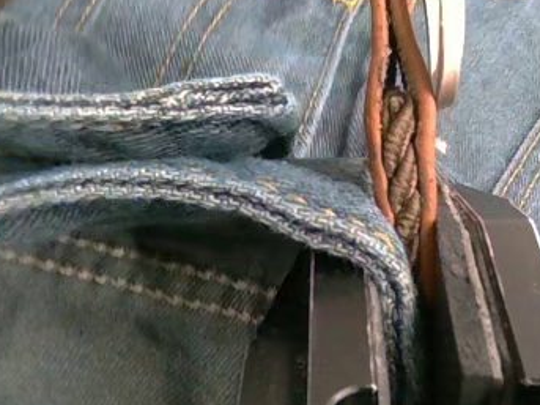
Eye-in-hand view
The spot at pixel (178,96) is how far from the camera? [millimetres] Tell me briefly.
I'd say 77 mm.
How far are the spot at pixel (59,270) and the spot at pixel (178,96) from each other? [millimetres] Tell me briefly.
Straight line: 45 mm.
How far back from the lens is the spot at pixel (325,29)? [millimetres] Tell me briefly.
Approximately 176 mm.
